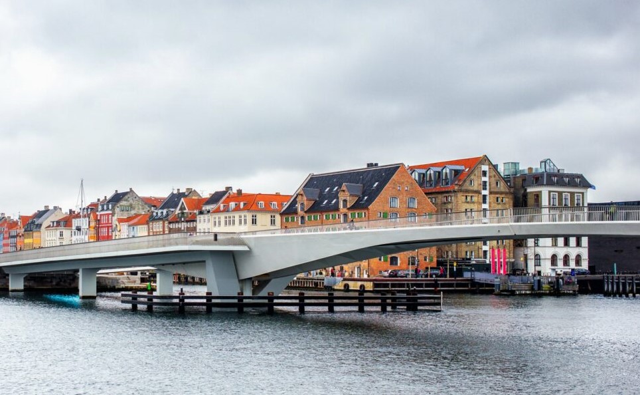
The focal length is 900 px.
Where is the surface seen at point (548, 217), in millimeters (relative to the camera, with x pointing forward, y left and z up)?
(54688, -13968, -1196)

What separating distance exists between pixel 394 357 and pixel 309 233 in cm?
2479

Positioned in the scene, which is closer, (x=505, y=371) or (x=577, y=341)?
(x=505, y=371)

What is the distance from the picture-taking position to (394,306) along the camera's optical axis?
234 feet

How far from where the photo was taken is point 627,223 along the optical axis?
4994cm

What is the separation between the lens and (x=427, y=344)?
4847 cm

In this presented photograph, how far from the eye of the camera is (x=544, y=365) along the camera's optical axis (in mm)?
41531

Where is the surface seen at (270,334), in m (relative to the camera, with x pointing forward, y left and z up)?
(52.88, 2.92, -8.06)

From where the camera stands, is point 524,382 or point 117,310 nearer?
point 524,382

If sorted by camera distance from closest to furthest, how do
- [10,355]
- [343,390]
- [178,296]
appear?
[343,390] < [10,355] < [178,296]

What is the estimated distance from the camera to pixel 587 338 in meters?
52.2

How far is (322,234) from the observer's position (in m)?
66.4

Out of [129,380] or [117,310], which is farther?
[117,310]

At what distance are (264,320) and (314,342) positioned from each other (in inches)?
517

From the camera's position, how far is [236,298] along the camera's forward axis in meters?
66.1

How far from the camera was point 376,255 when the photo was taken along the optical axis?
224 feet

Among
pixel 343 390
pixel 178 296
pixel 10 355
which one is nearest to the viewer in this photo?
pixel 343 390

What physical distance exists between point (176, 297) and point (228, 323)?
8.78m

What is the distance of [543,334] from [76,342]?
27416mm

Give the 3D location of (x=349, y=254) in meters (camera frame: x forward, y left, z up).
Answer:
(67.06, -2.21, -4.25)

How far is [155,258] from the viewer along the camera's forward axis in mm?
75938

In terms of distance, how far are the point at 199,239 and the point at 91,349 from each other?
22.8m

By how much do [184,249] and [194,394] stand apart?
35079 mm
